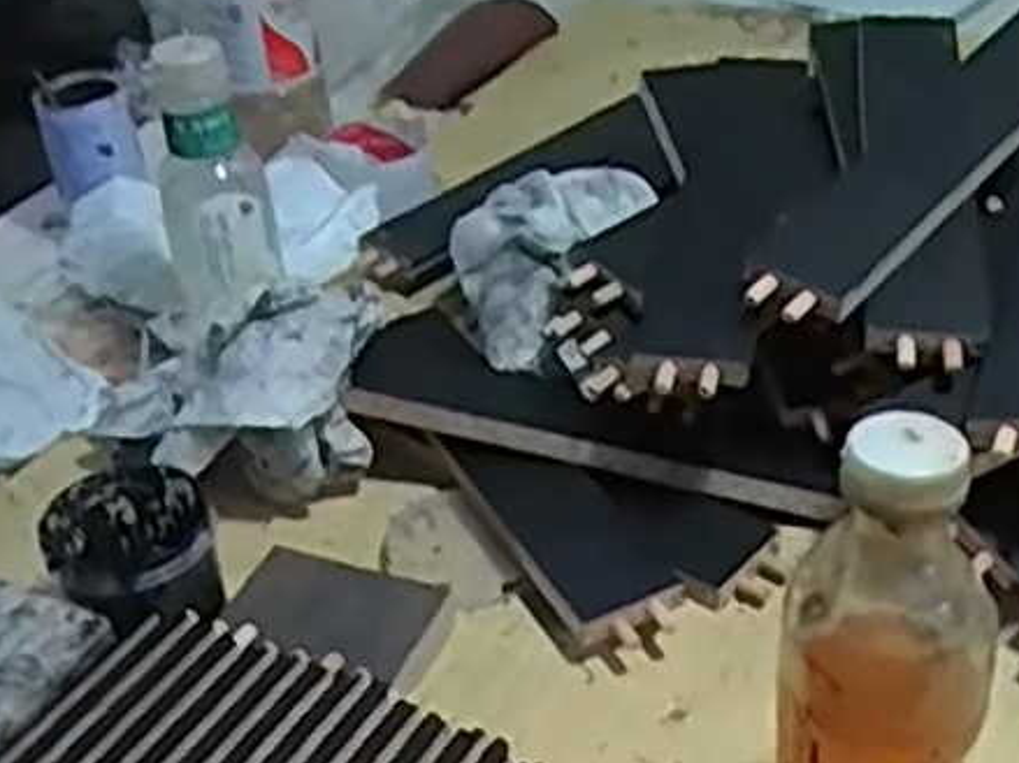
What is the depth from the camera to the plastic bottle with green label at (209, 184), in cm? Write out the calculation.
Edges: (178, 37), (238, 315)
Physical size across the view ≈ 16.5 cm
Size in the image = √((238 - 178)² + (315 - 37)²) = 284 px
Focal length ≈ 1470 px
Depth = focal length × physical size / size in the image = 1470 × 16.5 / 284 = 85.4 cm
